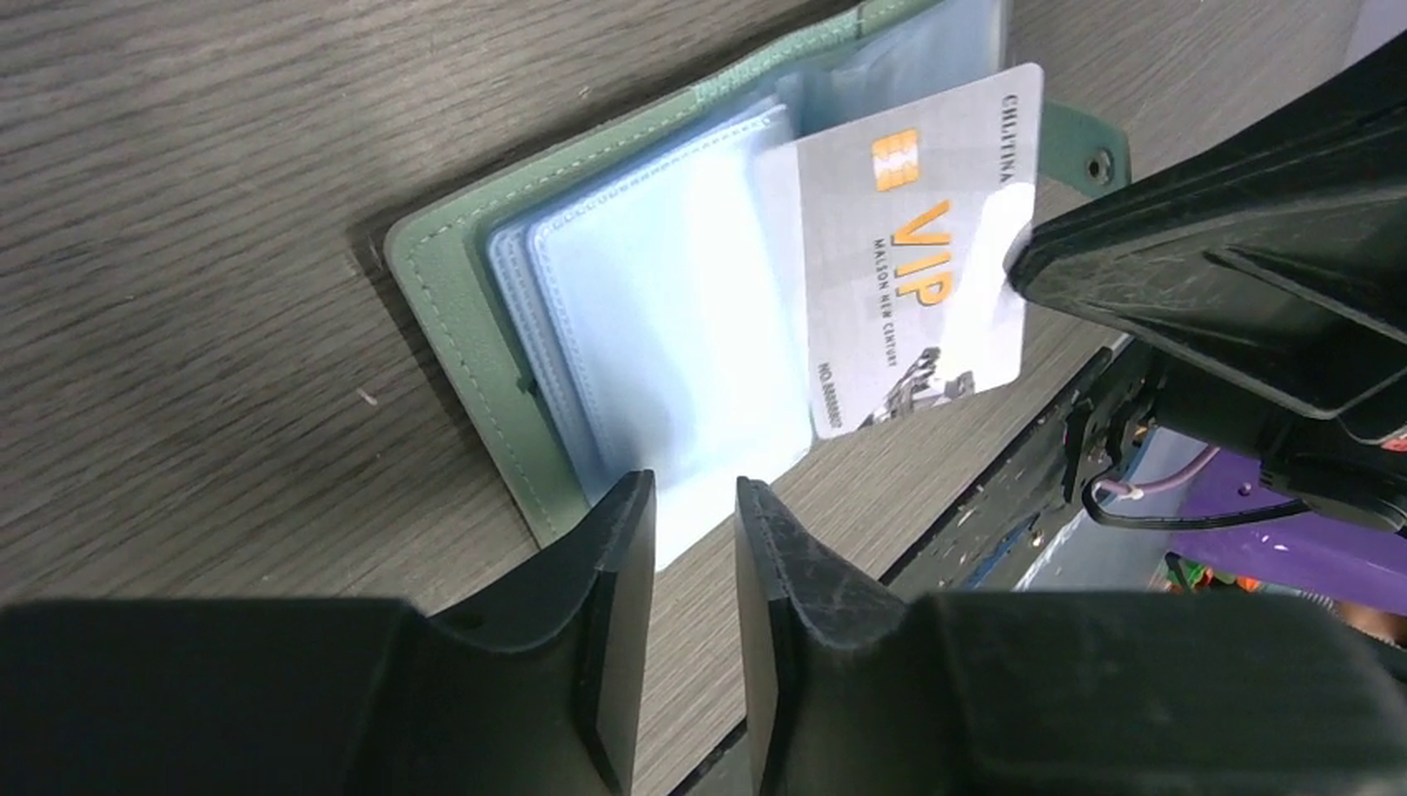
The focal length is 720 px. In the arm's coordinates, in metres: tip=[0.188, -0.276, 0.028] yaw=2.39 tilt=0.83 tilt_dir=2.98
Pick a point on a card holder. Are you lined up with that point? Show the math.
Card holder: pixel (603, 299)
Going straight down, the gripper lands at: (667, 475)
Gap right in the picture ≈ -0.016 m
Gap up in the picture ≈ 0.044 m
Picture right, in the arm's axes = (cos(yaw), sin(yaw)) = (cos(2.39), sin(2.39)) = (-0.731, 0.683)
Picture up, in the arm's axes = (-sin(yaw), cos(yaw)) = (-0.683, -0.731)
Move = gap right × picture right + gap up × picture up = -0.016 × (-0.731, 0.683) + 0.044 × (-0.683, -0.731) = (-0.018, -0.043) m
Goal = tip + move = (0.188, -0.276) + (-0.018, -0.043) = (0.170, -0.319) m
Distance to move = √((-0.018)² + (-0.043)²) = 0.047 m
Lined up (within 0.02 m)? 0.047 ≥ 0.02, so no
